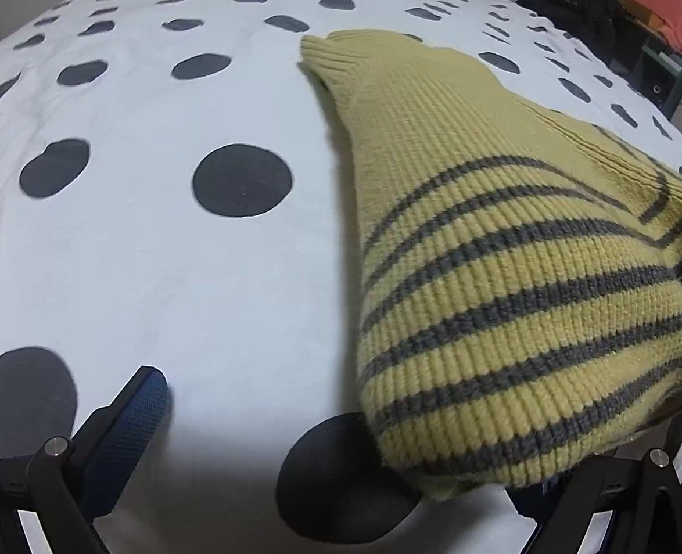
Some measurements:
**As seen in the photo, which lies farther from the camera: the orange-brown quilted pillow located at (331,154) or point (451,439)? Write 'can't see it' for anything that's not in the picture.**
can't see it

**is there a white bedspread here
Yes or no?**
yes

